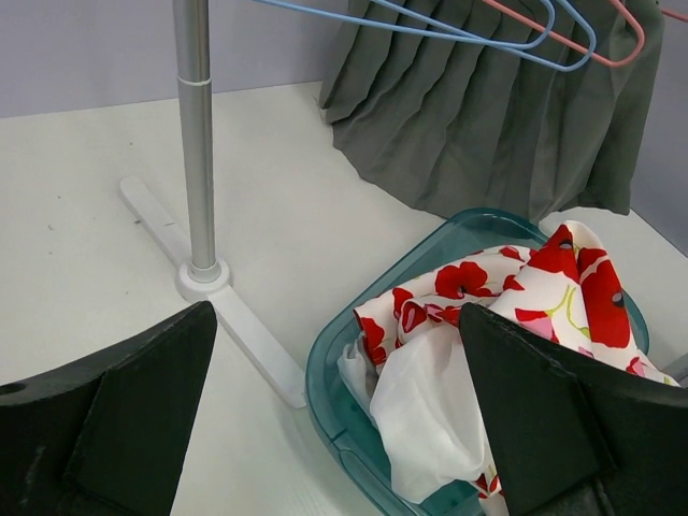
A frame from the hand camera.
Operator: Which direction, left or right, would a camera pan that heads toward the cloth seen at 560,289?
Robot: Right
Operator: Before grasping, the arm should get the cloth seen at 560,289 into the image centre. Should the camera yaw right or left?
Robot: Right
